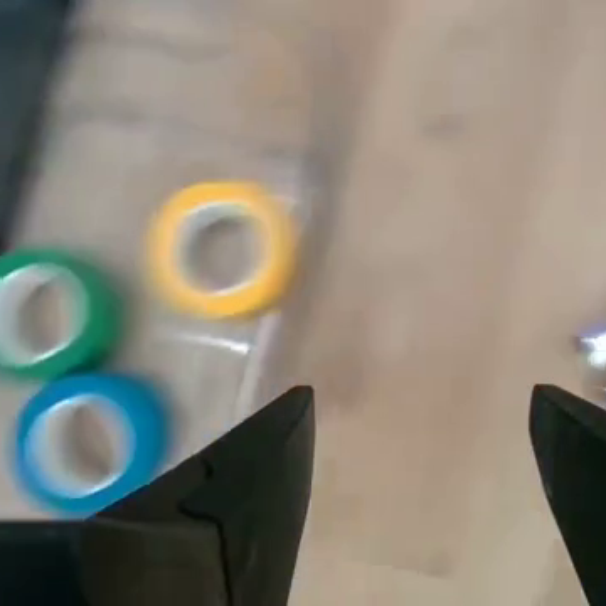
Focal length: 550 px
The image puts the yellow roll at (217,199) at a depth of 242 mm.
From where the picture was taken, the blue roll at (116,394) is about 240 mm away.
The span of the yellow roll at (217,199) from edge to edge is 66 mm.
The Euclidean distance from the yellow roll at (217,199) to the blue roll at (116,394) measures 97 mm.
